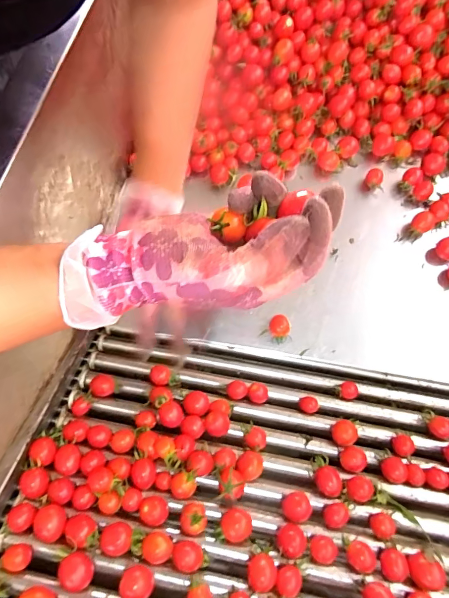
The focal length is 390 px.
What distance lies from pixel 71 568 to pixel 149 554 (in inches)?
2.69

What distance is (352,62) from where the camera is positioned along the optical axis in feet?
1.957

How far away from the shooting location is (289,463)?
1.435 feet

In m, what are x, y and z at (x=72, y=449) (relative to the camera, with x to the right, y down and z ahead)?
(-0.164, 0.161, 0.408)

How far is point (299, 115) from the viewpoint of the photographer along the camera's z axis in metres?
0.591

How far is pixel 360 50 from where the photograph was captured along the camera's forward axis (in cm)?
59.1

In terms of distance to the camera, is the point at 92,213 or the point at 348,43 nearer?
the point at 92,213

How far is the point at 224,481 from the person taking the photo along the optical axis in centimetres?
38.9

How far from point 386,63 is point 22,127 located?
20.60 inches

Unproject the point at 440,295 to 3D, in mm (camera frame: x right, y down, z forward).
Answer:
(295, -5, 544)

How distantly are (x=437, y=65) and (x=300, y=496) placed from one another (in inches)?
23.55

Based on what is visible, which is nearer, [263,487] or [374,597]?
[374,597]

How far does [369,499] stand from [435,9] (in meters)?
0.662

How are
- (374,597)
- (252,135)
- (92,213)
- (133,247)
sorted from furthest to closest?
(252,135), (92,213), (374,597), (133,247)

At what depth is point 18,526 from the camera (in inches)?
14.06

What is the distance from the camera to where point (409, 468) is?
0.427 metres

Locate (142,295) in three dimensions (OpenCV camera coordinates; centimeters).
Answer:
(-5.1, -0.2, 23.9)

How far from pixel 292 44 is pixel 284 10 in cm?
4.9

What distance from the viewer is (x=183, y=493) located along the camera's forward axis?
1.289ft

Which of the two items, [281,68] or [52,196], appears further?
[281,68]

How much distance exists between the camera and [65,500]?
0.376 meters

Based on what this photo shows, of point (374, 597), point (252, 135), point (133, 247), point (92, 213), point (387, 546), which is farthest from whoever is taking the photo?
point (252, 135)

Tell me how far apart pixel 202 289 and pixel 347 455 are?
32.0 centimetres
